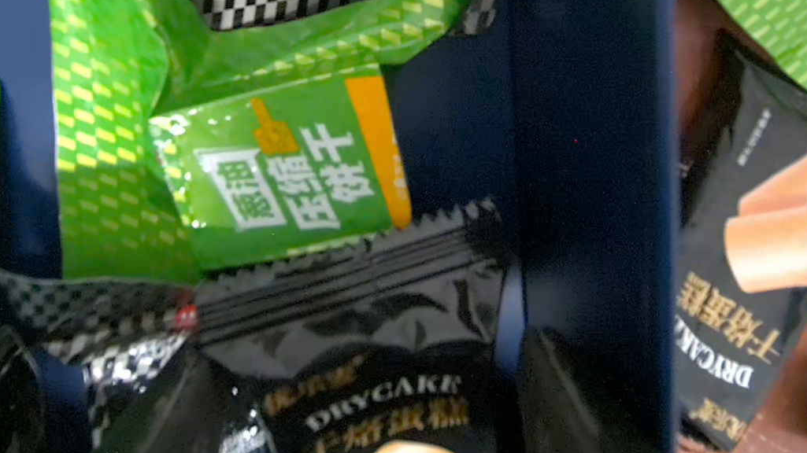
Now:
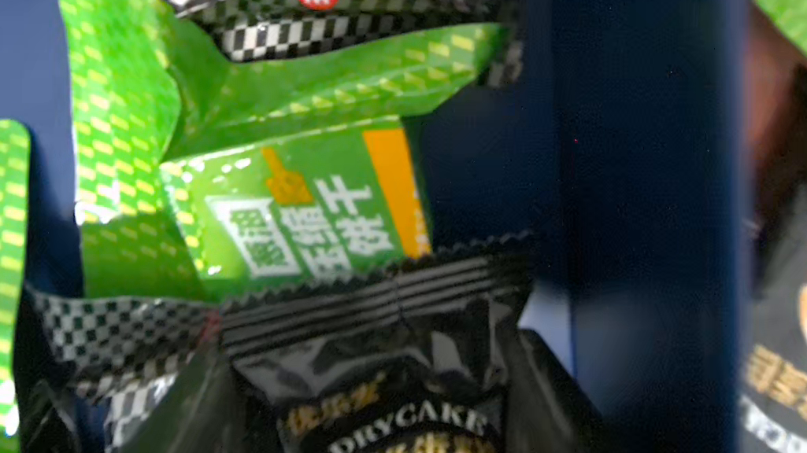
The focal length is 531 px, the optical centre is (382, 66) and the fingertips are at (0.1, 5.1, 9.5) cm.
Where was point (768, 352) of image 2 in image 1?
[698, 279]
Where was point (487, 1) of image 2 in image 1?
out of view
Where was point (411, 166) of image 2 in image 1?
[390, 113]
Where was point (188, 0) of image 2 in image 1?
out of view
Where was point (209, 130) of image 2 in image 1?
[196, 89]
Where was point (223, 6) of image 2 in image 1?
out of view
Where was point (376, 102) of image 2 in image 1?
[356, 57]
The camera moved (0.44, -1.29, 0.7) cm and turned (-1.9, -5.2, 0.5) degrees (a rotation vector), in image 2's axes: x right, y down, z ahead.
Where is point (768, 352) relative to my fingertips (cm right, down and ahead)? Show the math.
Match in image 1: (698, 279)
Lens distortion: small
Corrected for the turn = (698, 279) rotated by (1.9, 5.2, -0.5) degrees = (764, 268)
Disparity in y = 268 - 352 = -84 px
Pixels from centre = 268 - 66 = 202 px
Depth = (focal length · move down - pixels from centre · move ahead) / disparity = (531 · (-1.29) - 202 · 0.7) / (-84) = (-684.99 - 141.4) / (-84) = -826.39 / (-84) = 9.8 cm
Right of the camera ≈ 7.2 cm
Down from the camera ≈ 5.0 cm
Offset = (right, down, depth) - fingertips = (7.2, 5.0, 9.8) - (0.1, 5.1, 9.5) = (7.1, -0.1, 0.3) cm
If I closed now, would that point be between the fingertips? no
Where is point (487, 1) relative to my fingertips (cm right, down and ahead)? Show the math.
Match in image 1: out of view, so can't triangulate
Depth by eye ≈ 8.9 cm
Right of the camera = (x - centre x) · depth / focal length = (487 - 382) · 8.9 / 531 = 1.8 cm
Down from the camera = (y - centre y) · depth / focal length = (1 - 66) · 8.9 / 531 = -1.1 cm
Offset = (right, down, depth) - fingertips = (1.8, -1.1, 8.9) - (0.1, 5.1, 9.5) = (1.7, -6.2, -0.6) cm
If I closed now, would that point be between the fingertips? no
